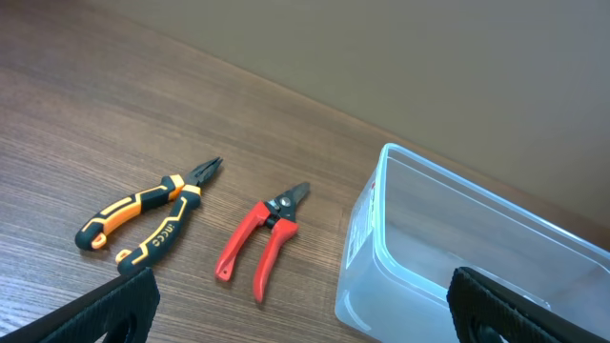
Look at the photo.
In photo terms, if a rope tied to the pliers at (x=176, y=189) is pulled leftwards, does the pliers at (x=176, y=189) move away from the centre or toward the centre?
=> Away from the centre
To keep the part of the container at (x=433, y=225) in view, which half of the photo should you cover, the right or left?
=> Left
